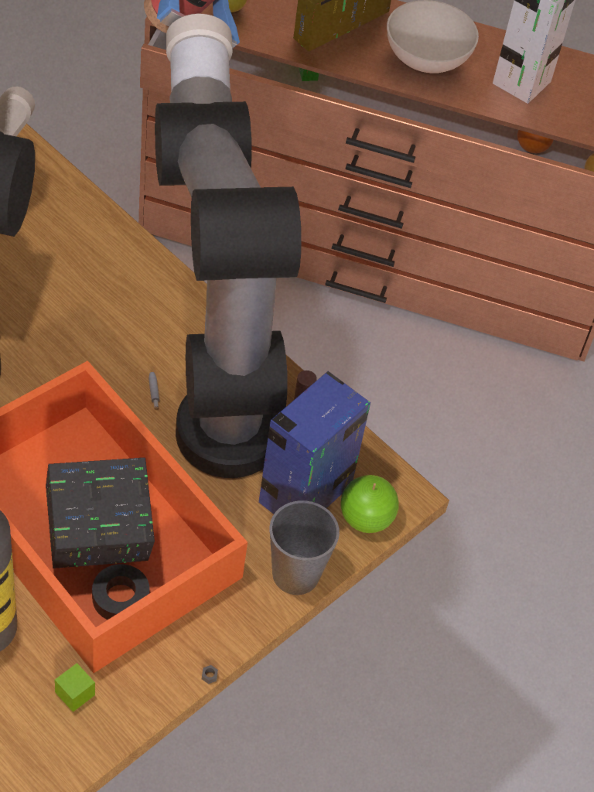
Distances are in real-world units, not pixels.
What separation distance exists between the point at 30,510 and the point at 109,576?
5.24 inches

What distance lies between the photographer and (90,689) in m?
1.677

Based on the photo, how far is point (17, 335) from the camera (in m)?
1.971

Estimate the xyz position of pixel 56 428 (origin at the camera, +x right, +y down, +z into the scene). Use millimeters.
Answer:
(-281, 38, 1890)

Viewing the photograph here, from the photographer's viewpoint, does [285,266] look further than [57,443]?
No

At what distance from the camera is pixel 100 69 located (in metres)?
3.345

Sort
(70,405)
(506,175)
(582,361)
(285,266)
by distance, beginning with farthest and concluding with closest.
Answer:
(582,361) → (506,175) → (70,405) → (285,266)

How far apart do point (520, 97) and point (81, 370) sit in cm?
110.9

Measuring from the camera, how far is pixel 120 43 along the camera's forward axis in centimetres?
339.9

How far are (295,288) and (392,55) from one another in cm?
52.9

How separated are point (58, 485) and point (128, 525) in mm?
85

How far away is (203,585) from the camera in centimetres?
174.1

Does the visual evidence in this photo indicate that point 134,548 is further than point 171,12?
No

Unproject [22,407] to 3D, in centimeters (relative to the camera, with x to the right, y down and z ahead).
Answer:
(-30.9, 1.3, 182.2)

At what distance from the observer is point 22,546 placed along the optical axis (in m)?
1.708

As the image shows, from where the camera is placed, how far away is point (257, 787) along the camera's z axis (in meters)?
2.438

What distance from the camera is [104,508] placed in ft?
5.613
